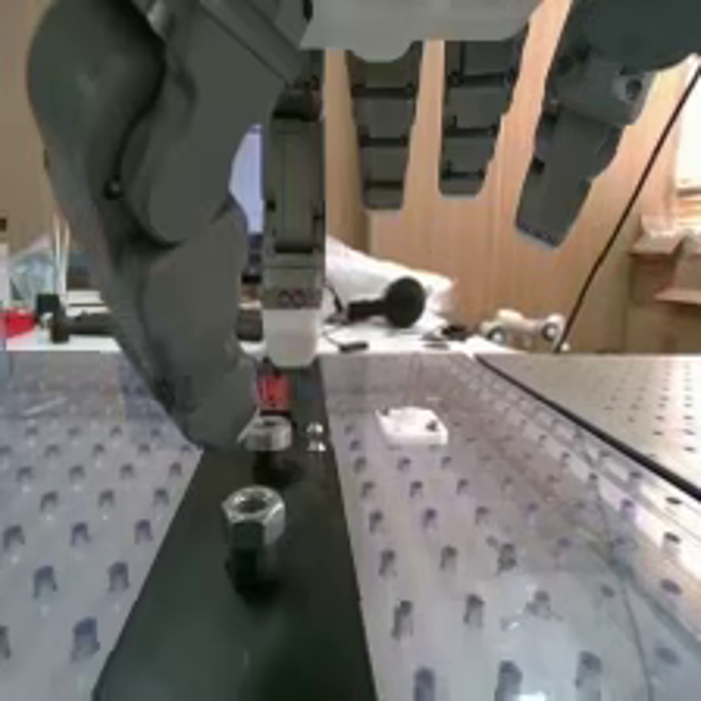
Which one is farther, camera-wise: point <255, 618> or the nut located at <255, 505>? the nut located at <255, 505>
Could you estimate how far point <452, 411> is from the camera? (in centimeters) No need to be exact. 32 cm
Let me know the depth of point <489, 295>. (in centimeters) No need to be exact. 276 cm
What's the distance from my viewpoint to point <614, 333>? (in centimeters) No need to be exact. 299 cm
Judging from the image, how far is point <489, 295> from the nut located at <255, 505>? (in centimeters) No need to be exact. 278 cm
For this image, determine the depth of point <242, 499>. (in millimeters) 145 mm
